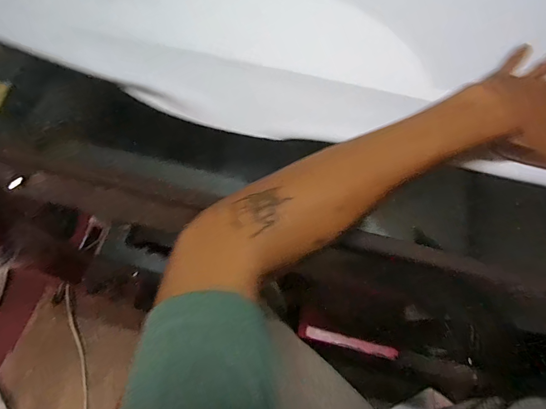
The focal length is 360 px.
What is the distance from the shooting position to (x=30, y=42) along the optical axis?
35.4cm

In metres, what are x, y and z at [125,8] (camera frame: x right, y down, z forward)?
(-0.167, -0.222, 0.413)

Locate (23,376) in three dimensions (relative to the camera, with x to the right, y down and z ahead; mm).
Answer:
(-645, 446, 945)

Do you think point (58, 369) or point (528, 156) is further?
point (58, 369)

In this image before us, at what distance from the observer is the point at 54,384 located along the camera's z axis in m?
0.971

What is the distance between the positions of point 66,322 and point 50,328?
0.132 feet

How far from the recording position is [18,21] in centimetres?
36.8

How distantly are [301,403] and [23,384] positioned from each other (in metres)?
0.850

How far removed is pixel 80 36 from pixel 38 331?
0.912m

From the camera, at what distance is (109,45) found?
0.381m

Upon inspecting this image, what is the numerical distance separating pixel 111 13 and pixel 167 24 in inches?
2.34

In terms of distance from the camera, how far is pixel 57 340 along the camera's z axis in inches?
39.66

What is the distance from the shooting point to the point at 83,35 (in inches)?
14.95

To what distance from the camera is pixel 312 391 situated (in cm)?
49.4

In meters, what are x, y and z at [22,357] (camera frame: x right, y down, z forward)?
(-0.657, 0.403, 0.959)

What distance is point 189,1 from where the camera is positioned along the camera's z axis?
441 millimetres

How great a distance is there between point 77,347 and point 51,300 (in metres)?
0.152

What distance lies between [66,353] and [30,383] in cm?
10.2

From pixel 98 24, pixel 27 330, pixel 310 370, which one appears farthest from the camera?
pixel 27 330

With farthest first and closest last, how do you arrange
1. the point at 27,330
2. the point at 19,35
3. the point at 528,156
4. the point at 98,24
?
the point at 27,330 > the point at 98,24 > the point at 19,35 > the point at 528,156

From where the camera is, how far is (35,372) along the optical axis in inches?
37.89

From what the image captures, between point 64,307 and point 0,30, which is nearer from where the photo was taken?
point 0,30

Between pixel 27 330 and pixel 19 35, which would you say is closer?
pixel 19 35
